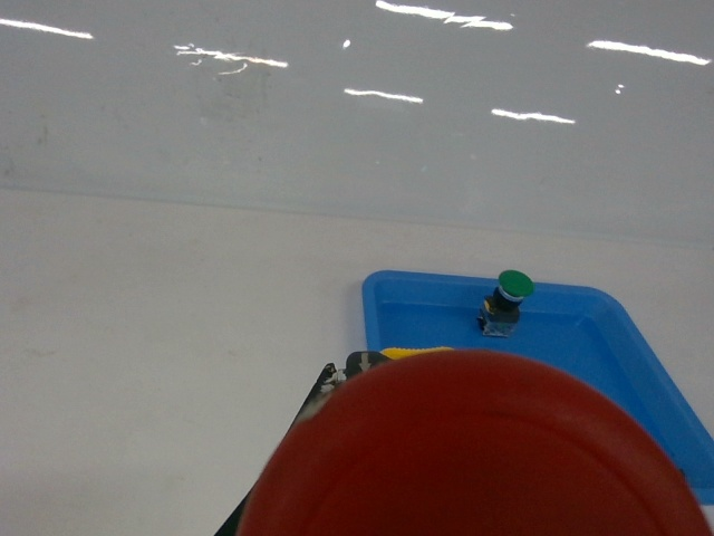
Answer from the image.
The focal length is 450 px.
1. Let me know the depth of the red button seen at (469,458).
about 6.7 centimetres
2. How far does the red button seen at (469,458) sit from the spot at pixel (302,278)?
about 47.9 centimetres
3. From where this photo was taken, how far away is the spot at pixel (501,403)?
about 7.2 centimetres
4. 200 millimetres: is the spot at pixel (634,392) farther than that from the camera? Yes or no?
yes
